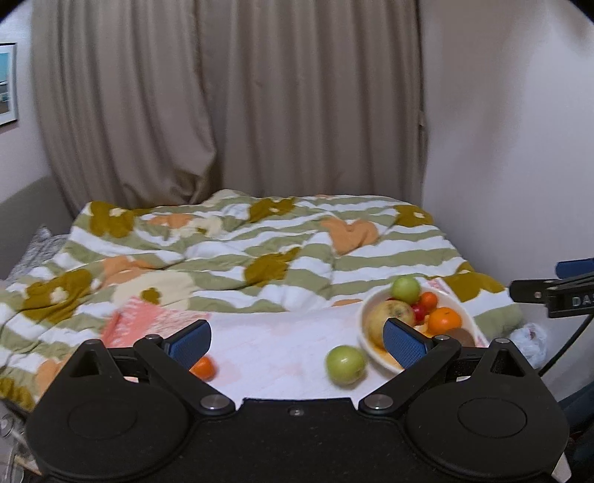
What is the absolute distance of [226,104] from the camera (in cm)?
116.9

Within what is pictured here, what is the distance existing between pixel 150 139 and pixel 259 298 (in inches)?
40.80

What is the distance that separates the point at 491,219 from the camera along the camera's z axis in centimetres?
86.3

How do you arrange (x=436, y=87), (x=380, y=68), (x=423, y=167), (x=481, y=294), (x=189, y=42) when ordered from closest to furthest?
(x=481, y=294) < (x=189, y=42) < (x=436, y=87) < (x=380, y=68) < (x=423, y=167)

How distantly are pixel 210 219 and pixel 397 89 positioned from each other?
3.767 feet

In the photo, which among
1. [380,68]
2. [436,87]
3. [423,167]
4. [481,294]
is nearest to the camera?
[481,294]

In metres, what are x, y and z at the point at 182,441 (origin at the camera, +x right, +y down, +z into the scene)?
(-0.024, 0.038, 0.045)

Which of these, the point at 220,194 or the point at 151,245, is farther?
the point at 220,194

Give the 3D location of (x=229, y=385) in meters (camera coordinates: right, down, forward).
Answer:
(-0.095, 0.178, 0.355)

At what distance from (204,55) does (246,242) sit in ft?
3.181

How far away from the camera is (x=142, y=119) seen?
1.085 meters

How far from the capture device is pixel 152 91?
1.022 meters

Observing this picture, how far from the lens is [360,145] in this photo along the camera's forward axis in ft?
4.527

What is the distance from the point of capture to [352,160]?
1426 mm

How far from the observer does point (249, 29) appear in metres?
0.974

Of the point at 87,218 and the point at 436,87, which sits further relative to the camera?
the point at 436,87

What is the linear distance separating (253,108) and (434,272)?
1124 mm

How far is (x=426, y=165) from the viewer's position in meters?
1.294

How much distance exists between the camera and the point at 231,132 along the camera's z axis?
4.142 feet

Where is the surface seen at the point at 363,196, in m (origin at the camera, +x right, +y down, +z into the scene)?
(0.344, -0.324, 1.389)

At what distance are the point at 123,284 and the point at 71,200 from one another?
1010mm

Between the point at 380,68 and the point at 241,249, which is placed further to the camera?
the point at 380,68

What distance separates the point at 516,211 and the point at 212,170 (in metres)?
1.374
